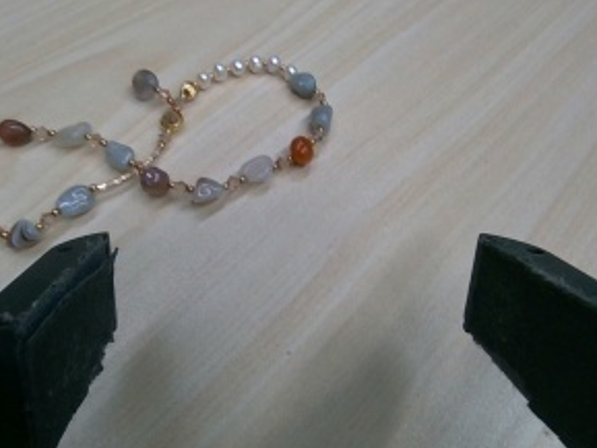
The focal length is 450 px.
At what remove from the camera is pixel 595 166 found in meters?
0.161

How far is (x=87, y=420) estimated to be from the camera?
100 millimetres

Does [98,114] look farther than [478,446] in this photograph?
Yes

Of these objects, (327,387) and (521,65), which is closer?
(327,387)

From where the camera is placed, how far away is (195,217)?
0.429 ft

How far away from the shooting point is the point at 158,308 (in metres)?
0.116

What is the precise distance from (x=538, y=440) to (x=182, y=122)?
134mm

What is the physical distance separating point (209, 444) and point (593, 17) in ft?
0.743

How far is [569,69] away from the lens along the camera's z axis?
18.6cm

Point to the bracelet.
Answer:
[257, 168]

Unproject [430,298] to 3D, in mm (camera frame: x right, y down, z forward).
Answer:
(36, 21, 129)

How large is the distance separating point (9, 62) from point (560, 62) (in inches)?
8.26

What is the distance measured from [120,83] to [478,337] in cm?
13.7

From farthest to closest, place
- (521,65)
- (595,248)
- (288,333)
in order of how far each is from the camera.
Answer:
(521,65)
(595,248)
(288,333)

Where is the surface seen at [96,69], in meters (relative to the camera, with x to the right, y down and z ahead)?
(-0.074, -0.056, 0.156)

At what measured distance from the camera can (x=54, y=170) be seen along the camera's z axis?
132mm

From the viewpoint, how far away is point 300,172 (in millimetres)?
144

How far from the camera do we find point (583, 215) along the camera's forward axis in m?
0.150
